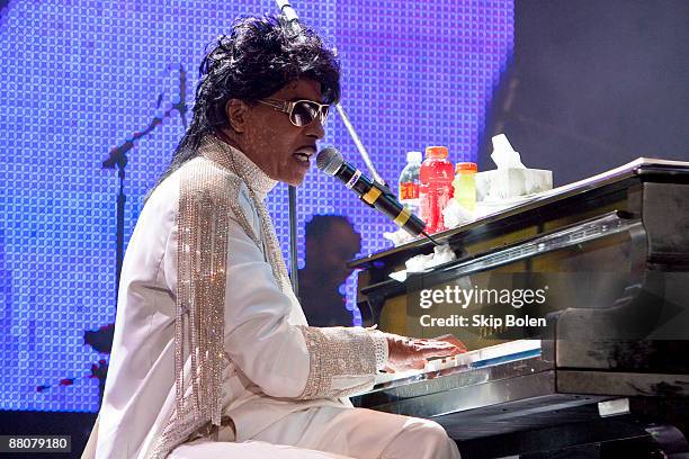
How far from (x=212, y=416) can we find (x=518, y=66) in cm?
729

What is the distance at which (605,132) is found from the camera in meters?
12.0

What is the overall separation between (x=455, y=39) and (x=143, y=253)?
270 inches

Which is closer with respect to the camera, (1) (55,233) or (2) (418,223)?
(2) (418,223)

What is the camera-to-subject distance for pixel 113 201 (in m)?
11.0

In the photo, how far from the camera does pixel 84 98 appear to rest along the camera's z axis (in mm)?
11133

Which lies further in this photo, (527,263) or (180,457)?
(527,263)

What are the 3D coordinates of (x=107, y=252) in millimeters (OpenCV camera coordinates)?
(-1137, 111, 10937)

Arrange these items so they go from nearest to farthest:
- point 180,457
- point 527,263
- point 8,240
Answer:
point 180,457 < point 527,263 < point 8,240

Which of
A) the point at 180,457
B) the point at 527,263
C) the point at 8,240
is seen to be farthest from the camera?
the point at 8,240

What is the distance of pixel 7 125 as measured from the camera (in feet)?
36.0

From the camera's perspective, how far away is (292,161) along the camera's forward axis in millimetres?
5879

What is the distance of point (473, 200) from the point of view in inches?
287

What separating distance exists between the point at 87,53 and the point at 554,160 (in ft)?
8.18

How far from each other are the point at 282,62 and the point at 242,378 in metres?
1.05

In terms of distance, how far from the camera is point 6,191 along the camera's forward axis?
10.9 metres

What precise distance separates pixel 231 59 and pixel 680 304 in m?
1.46

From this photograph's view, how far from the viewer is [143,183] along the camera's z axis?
11.1 meters

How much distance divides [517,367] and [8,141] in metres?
6.35

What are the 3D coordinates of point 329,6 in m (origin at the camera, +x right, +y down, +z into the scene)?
(-0.08, -1.15, 11.70)

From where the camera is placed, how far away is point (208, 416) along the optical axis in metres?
4.87

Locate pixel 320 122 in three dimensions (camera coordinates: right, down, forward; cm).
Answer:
(-6, -28, 593)
